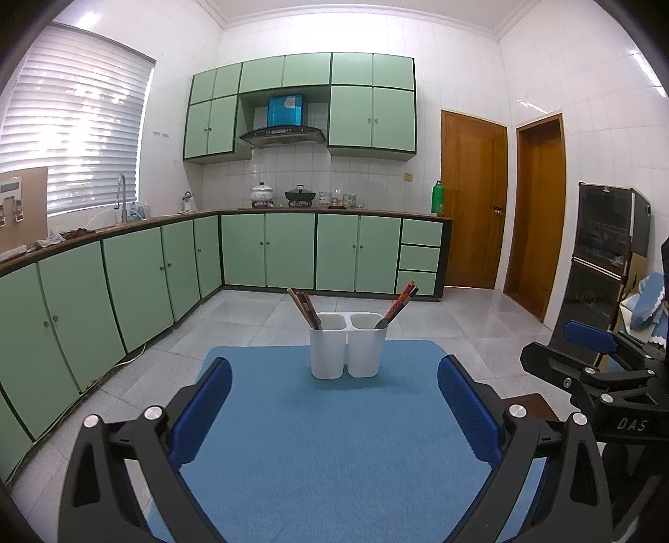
depth to the spot at (266, 327): 1.72 m.
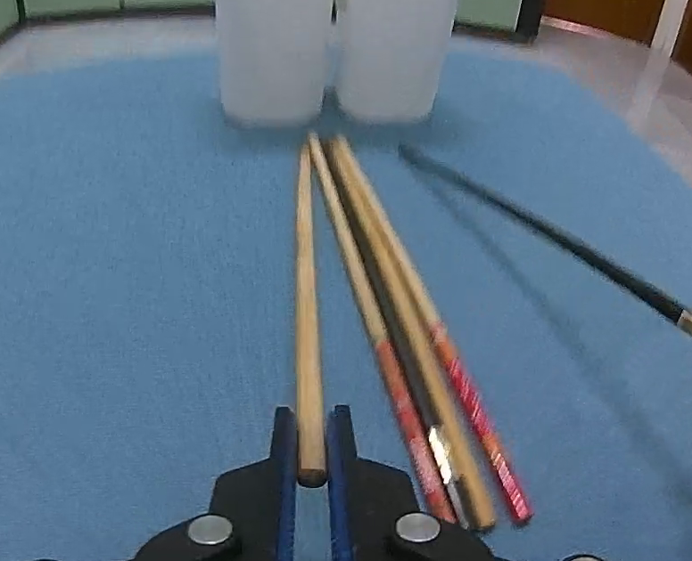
depth to the spot at (100, 86): 0.36 m.
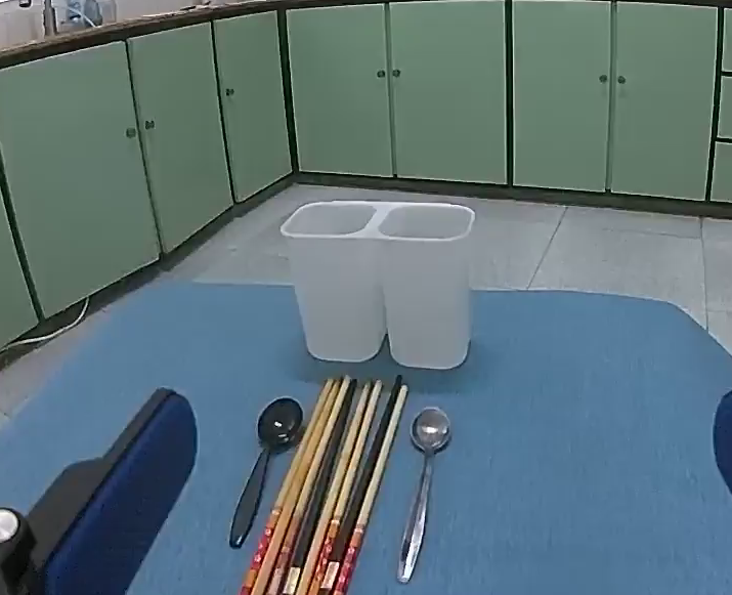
depth to the spot at (86, 328): 1.67 m.
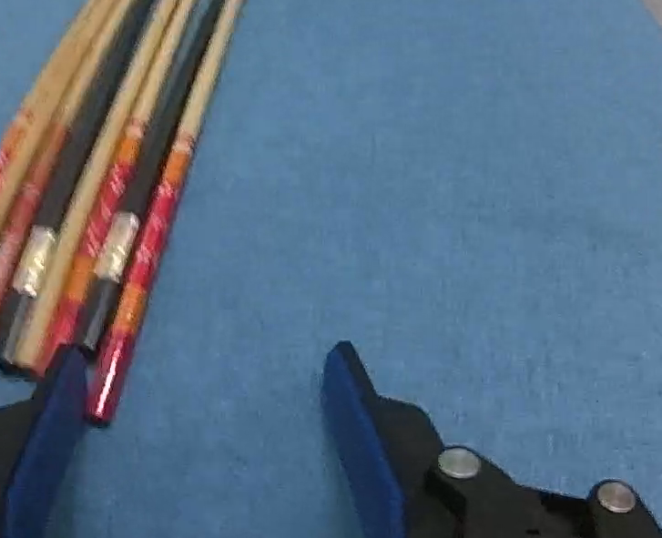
depth to the spot at (125, 522): 0.10 m.
